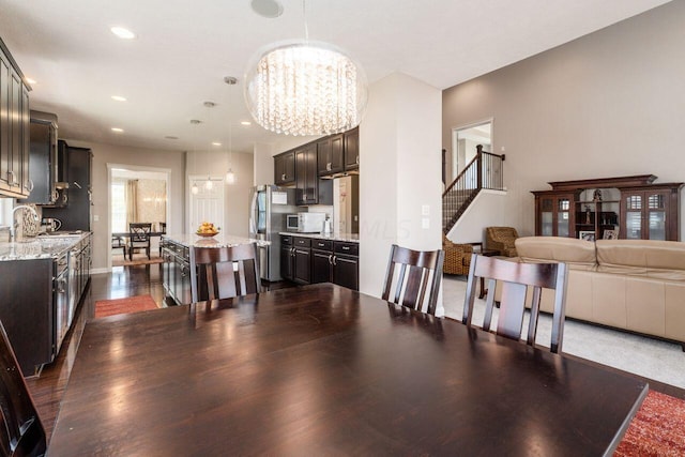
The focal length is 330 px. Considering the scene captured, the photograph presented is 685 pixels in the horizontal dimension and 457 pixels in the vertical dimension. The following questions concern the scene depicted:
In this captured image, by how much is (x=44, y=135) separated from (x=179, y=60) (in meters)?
2.37

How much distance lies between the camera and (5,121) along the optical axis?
102 inches

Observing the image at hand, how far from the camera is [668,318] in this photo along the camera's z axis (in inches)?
112

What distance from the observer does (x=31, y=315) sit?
238 centimetres

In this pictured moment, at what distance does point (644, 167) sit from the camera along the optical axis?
6395mm

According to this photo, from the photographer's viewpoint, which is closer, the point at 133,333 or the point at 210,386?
the point at 210,386

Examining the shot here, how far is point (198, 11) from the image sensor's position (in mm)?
2436

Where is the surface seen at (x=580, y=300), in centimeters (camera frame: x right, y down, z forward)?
(245, 74, 339)

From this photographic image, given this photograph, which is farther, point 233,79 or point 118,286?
point 118,286

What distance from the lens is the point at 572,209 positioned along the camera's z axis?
7.12m

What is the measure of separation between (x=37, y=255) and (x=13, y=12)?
1830mm

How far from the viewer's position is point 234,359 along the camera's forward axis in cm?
107

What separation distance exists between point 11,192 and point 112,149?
477cm

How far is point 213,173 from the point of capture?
754 centimetres

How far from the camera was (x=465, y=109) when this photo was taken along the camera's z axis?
965 cm

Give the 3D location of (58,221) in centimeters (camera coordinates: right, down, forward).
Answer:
(-497, -13, 577)

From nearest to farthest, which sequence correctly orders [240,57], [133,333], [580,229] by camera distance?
1. [133,333]
2. [240,57]
3. [580,229]

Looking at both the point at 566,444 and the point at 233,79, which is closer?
the point at 566,444

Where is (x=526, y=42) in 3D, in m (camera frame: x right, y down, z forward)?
(1.60, -1.62, 2.87)

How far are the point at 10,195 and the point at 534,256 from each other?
16.8 feet

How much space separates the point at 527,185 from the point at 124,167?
936cm

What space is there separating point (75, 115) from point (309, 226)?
3866 millimetres

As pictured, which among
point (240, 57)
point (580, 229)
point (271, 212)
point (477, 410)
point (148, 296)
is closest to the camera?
point (477, 410)
